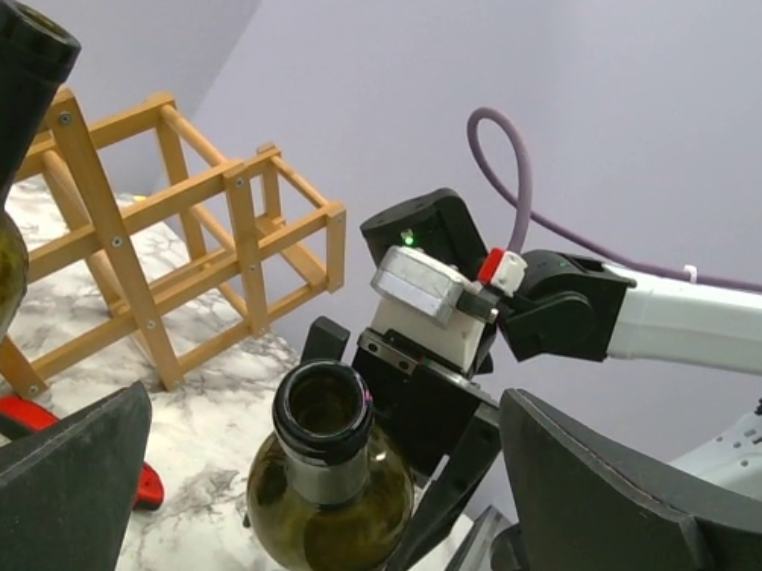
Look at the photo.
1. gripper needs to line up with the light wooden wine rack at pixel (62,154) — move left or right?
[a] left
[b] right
a
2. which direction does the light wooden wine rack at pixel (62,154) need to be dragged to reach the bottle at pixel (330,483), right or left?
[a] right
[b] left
a
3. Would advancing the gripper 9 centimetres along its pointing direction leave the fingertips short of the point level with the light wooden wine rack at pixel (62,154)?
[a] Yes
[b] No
a
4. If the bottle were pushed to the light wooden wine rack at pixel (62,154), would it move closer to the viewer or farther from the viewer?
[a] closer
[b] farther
b
